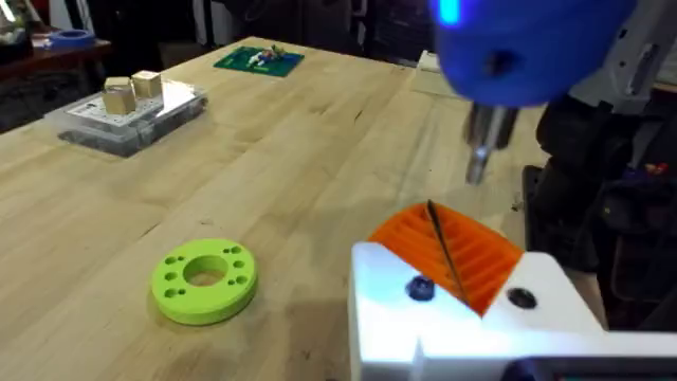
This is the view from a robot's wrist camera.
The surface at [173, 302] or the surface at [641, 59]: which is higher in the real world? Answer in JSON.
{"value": "surface at [641, 59]"}

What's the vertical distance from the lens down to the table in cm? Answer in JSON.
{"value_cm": 28.0}

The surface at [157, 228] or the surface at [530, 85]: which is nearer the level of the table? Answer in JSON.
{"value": "surface at [157, 228]"}

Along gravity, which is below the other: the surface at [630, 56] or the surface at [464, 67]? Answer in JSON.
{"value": "surface at [630, 56]"}

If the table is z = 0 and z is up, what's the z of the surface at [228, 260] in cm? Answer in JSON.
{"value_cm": 2.1}

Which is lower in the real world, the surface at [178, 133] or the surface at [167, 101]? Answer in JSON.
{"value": "surface at [178, 133]"}

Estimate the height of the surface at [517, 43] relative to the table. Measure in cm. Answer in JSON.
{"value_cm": 26.4}

